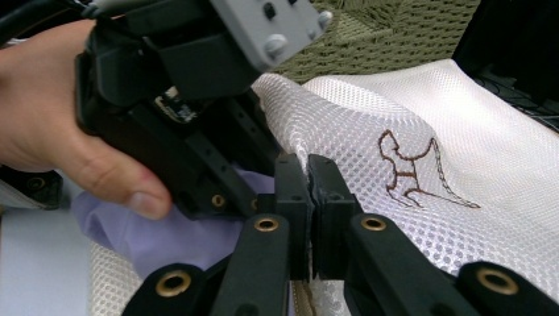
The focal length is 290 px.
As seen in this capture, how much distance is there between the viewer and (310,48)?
27.8 cm

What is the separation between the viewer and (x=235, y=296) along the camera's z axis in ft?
0.202

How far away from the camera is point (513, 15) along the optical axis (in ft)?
4.186

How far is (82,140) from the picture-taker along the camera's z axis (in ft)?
0.305

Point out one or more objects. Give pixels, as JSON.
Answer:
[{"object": "open-weave white mesh laundry bag", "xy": [422, 119]}]

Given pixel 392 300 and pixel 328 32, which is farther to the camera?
pixel 328 32

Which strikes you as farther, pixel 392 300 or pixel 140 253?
pixel 140 253

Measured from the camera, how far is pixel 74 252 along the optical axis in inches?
7.79

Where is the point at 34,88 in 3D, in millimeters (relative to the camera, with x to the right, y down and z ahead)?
(-82, -23, 96)

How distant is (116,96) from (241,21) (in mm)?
44

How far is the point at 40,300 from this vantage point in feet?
0.581

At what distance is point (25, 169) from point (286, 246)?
0.400 feet

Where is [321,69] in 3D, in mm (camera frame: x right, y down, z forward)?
(44, -93, 302)

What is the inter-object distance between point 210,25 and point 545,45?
1713mm

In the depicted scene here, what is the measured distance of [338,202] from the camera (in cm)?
9.5

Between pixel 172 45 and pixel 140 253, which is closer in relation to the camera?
pixel 172 45

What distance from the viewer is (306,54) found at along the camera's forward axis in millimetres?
282

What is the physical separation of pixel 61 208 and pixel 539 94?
1766mm
